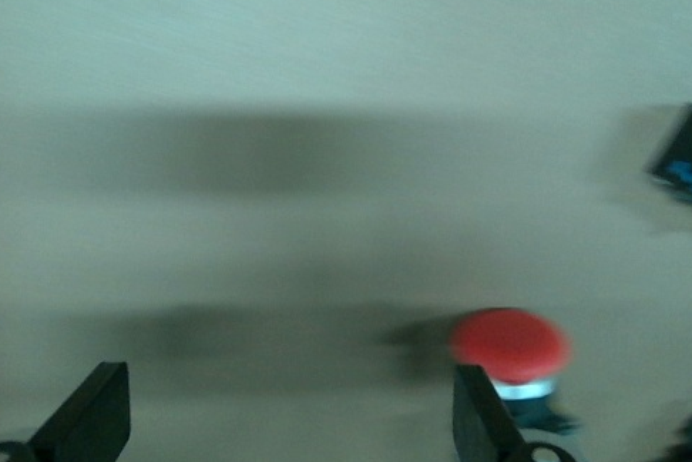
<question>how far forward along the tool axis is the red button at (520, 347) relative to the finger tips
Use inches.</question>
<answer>2.0in ahead.</answer>
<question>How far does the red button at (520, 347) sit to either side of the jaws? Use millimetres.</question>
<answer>Looks like 86mm right.</answer>
